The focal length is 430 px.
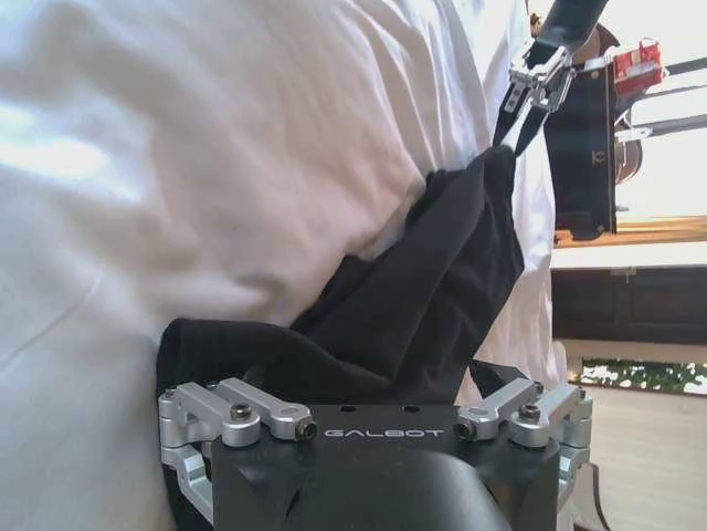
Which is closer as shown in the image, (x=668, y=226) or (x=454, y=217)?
(x=454, y=217)

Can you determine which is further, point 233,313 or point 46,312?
point 233,313

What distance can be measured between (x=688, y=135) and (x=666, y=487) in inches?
117.57

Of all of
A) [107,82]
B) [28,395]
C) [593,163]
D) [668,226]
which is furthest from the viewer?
[668,226]

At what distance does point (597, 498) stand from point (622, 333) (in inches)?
81.63

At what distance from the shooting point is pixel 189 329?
0.587 ft

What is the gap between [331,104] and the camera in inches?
10.67

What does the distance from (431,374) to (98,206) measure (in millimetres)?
275

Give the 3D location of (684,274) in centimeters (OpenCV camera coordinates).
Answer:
(326.2, 5.5, 416.2)

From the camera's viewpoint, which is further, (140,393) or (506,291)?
(506,291)

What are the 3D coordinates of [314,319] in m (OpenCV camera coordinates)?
(-0.020, 0.030, 0.258)

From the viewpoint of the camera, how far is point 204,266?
0.20 m

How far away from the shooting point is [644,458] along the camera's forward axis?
3.53 m

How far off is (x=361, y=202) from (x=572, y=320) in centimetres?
528.8

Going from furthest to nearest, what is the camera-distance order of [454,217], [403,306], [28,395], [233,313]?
[454,217]
[403,306]
[233,313]
[28,395]

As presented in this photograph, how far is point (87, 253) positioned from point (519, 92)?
0.48 m

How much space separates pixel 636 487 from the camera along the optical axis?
11.014 feet

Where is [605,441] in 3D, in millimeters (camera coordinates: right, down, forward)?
(2246, 1508, 3743)

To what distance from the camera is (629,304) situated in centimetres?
453.8

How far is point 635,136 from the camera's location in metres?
3.76

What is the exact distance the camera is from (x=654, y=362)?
485.6 cm

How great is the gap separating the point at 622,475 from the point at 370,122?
4238 mm

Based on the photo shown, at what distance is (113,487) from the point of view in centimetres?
16.5
